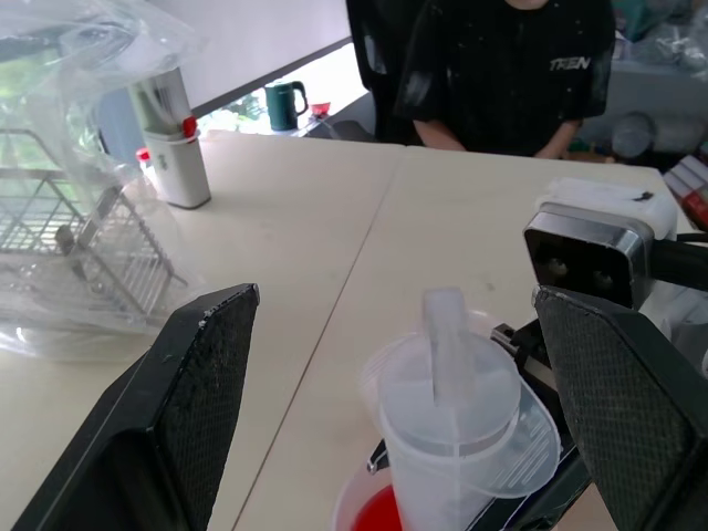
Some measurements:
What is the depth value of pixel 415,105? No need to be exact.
37 inches
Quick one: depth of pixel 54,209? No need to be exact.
12 inches
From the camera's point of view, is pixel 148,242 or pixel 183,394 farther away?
Pixel 148,242
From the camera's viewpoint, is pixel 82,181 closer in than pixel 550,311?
No
